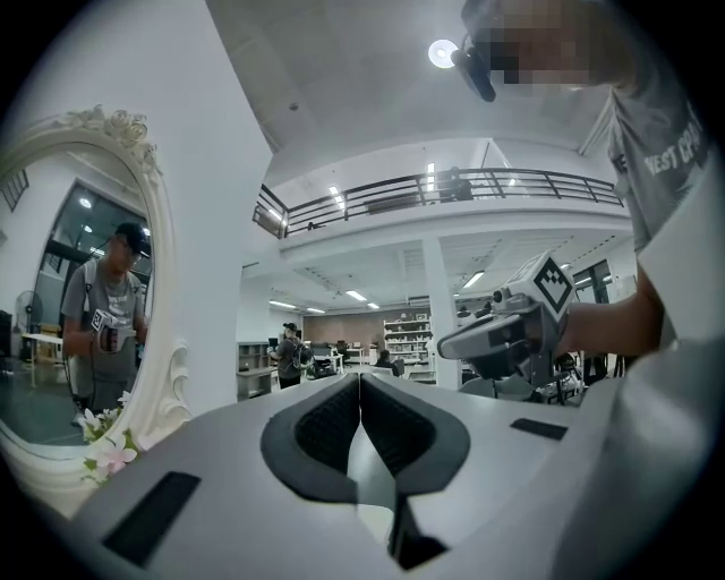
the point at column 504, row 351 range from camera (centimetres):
16
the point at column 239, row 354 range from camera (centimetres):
280
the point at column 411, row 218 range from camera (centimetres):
211
